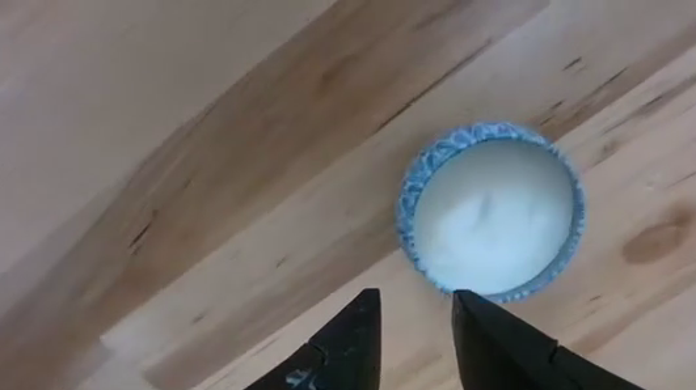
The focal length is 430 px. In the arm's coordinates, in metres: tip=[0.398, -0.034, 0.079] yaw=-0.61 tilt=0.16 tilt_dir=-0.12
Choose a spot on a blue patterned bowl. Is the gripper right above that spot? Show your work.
Blue patterned bowl: at (460, 138)
Spot straight below the gripper: (377, 240)
Error right in the picture ≈ 0.023 m
Error up in the picture ≈ 0.042 m
Picture right, in the arm's axes = (cos(yaw), sin(yaw)) = (cos(-0.61), sin(-0.61)) = (0.820, -0.573)
Picture up, in the arm's axes = (-sin(yaw), cos(yaw)) = (0.573, 0.820)
Move = error right × picture right + error up × picture up = 0.023 × (0.820, -0.573) + 0.042 × (0.573, 0.820) = (0.043, 0.021) m
Target = tip + move = (0.398, -0.034) + (0.043, 0.021) = (0.441, -0.013) m
Length of the move = √(0.043² + 0.021²) = 0.048 m
Lined up (within 0.02 m)? 0.048 ≥ 0.02, so no
